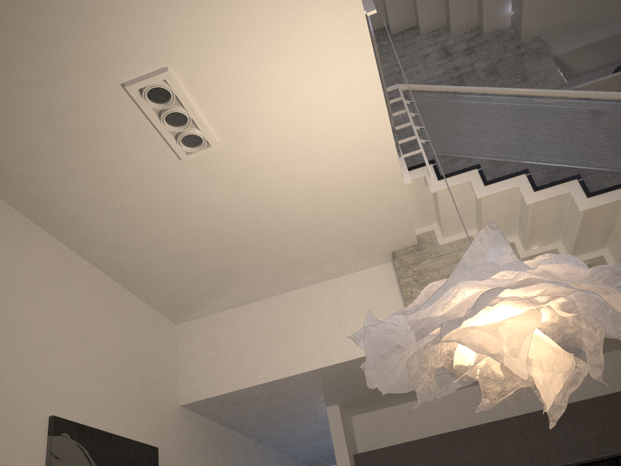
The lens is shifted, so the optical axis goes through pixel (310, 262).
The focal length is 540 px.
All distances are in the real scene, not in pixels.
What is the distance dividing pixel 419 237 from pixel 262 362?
1.83 metres

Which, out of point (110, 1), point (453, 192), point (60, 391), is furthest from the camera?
point (453, 192)

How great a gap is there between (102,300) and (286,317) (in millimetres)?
1654

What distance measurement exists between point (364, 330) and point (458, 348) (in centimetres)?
39

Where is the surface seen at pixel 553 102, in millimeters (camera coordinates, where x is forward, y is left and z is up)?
(4022, -1819, 1200)

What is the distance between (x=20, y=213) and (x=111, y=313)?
108cm

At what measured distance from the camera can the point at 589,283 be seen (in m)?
1.57

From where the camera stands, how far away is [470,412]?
5.99m

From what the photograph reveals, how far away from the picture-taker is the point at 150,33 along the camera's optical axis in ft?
8.64

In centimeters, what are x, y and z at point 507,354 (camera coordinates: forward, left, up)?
(168, -62, -29)

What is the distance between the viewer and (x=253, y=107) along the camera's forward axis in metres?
3.14

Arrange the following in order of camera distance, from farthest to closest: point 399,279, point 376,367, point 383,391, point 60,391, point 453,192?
point 399,279 > point 453,192 > point 60,391 > point 383,391 > point 376,367

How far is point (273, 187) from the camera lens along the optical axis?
3.80 meters

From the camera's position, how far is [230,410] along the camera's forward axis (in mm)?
5330

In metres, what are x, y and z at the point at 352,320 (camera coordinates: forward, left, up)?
(4.85, -0.38, -0.52)

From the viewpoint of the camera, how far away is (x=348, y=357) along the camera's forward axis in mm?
4701

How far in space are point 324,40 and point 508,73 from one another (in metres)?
3.27

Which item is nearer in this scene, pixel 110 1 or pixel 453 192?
pixel 110 1

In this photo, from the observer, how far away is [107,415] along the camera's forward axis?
152 inches

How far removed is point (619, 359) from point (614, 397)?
0.64 metres

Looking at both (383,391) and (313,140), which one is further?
(313,140)

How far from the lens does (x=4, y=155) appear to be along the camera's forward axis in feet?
10.3

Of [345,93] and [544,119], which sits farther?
[544,119]
